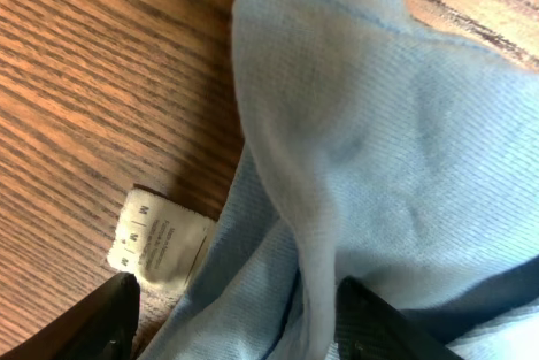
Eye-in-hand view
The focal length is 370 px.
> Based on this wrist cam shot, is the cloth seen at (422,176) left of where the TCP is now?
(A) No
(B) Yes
A
